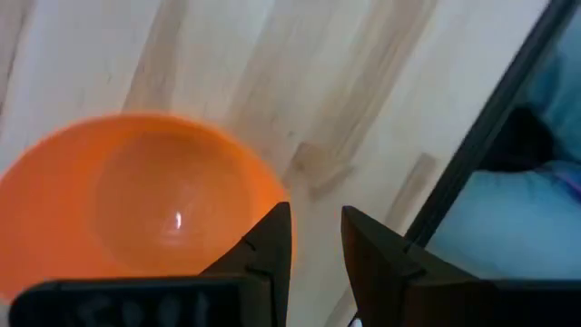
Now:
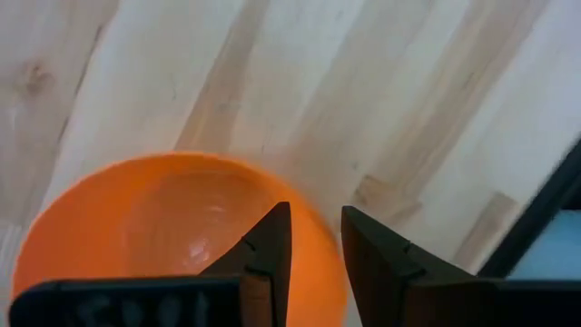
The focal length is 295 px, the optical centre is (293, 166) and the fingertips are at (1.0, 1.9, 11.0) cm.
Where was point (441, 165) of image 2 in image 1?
[369, 130]
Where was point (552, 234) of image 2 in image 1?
[470, 191]
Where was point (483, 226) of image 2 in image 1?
[410, 187]
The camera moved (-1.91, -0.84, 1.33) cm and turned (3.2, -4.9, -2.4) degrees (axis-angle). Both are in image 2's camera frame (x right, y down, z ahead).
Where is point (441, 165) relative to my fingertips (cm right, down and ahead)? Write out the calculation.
In image 1: (369, 130)
Lens distortion: small
Without the rotation = (369, 130) rotated by (-3.2, 4.9, 2.4) degrees = (397, 150)
Shift in x = 397 - 441 = -44 px
Pixels from centre = 397 - 293 = 104 px
Depth = (focal length × move right - pixels from centre × move ahead) / shift = (295 × (-1.91) - 104 × 1.33) / (-44) = (-563.45 - 138.32) / (-44) = -701.77 / (-44) = 15.9 cm
Right of the camera = (x - centre x) × depth / focal length = (441 - 293) × 15.9 / 295 = 8.0 cm
Down from the camera = (y - centre y) × depth / focal length = (165 - 166) × 15.9 / 295 = -0.1 cm
Offset = (right, down, depth) - fingertips = (8.0, -0.1, 15.9) - (1.0, 1.9, 11.0) = (7.0, -2.0, 4.9) cm
Would the fingertips close on that exact spot? no
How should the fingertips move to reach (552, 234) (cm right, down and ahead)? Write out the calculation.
In image 1: (470, 191)
Lens distortion: small
Without the rotation = (470, 191) rotated by (-3.2, 4.9, 2.4) degrees = (506, 218)
Shift in x = 506 - 552 = -46 px
Pixels from centre = 506 - 293 = 213 px
Depth = (focal length × move right - pixels from centre × move ahead) / shift = (295 × (-1.91) - 213 × 1.33) / (-46) = (-563.45 - 283.29) / (-46) = -846.74 / (-46) = 18.4 cm
Right of the camera ≈ 16.4 cm
Down from the camera ≈ 4.3 cm
Offset = (right, down, depth) - fingertips = (16.4, 4.3, 18.4) - (1.0, 1.9, 11.0) = (15.4, 2.4, 7.4) cm
Would the fingertips close on that exact spot? no
